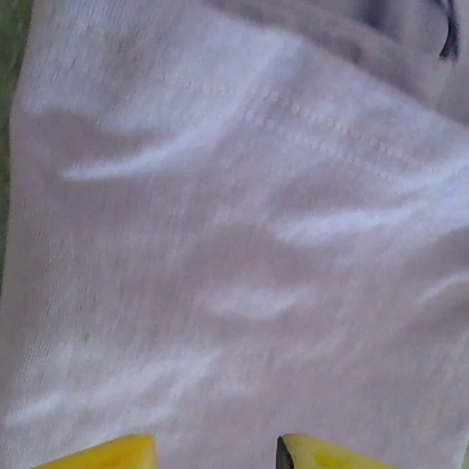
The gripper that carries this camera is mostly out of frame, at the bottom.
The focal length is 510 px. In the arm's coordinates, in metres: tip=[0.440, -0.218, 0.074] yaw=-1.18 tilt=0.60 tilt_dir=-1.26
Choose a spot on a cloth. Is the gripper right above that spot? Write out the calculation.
Cloth: pixel (242, 259)
Where the gripper would land: (120, 350)
Gap right in the image ≈ 0.038 m
Gap up in the image ≈ 0.013 m
Image right, in the arm's axes = (cos(yaw), sin(yaw)) = (cos(-1.18), sin(-1.18)) = (0.381, -0.925)
Image up, in the arm's axes = (-sin(yaw), cos(yaw)) = (0.925, 0.381)
Move = gap right × image right + gap up × image up = 0.038 × (0.381, -0.925) + 0.013 × (0.925, 0.381) = (0.027, -0.030) m
New position = tip + move = (0.440, -0.218) + (0.027, -0.030) = (0.467, -0.248) m
Length of the move = √(0.027² + (-0.030)²) = 0.040 m
Lined up (within 0.02 m)? 0.040 ≥ 0.02, so no
